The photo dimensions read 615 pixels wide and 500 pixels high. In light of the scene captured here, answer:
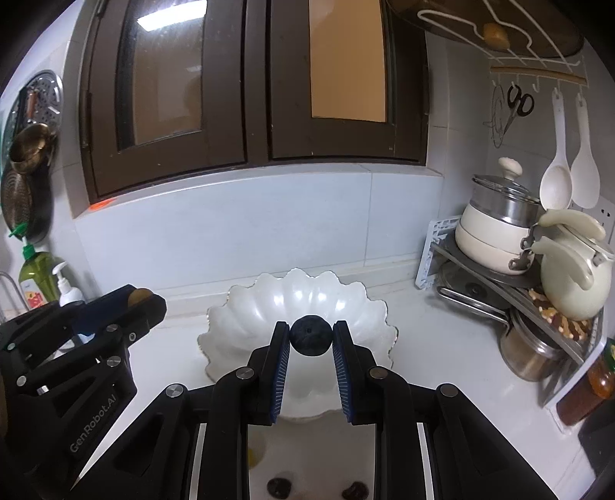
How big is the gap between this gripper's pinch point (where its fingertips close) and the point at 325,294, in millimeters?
302

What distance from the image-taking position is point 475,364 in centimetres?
31.2

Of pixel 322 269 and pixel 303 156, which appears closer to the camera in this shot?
pixel 303 156

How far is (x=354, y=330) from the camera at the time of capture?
0.377m

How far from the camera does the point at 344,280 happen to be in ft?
1.590

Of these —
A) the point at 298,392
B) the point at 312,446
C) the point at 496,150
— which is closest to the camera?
the point at 312,446

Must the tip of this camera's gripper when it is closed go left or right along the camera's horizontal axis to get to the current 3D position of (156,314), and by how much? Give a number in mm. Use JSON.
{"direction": "left", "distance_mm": 97}

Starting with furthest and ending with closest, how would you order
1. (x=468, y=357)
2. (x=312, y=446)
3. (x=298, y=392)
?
(x=468, y=357)
(x=298, y=392)
(x=312, y=446)

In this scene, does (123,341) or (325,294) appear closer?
(123,341)

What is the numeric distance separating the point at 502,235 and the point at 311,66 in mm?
453

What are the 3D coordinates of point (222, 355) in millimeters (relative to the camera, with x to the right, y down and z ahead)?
(-131, 134, 315)

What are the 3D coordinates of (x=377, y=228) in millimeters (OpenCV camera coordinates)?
(134, -72, 463)

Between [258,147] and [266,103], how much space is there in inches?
3.51

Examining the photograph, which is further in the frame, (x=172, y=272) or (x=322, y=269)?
(x=322, y=269)

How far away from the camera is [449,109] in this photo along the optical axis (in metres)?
0.359

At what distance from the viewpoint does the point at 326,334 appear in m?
0.115

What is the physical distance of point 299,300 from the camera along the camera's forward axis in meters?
0.435

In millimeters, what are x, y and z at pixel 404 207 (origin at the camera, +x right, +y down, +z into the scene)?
(194, -118, 453)

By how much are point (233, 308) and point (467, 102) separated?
0.651 metres

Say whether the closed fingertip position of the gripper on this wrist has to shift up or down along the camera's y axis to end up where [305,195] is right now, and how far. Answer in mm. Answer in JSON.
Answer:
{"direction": "up", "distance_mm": 153}

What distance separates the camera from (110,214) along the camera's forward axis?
1.002 ft

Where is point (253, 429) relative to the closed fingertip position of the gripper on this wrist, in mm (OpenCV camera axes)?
(-77, 179, 120)

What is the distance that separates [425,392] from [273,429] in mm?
264

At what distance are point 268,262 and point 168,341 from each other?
250 mm

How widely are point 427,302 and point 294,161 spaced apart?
1.305 feet

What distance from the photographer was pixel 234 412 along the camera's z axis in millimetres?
59

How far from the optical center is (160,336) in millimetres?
378
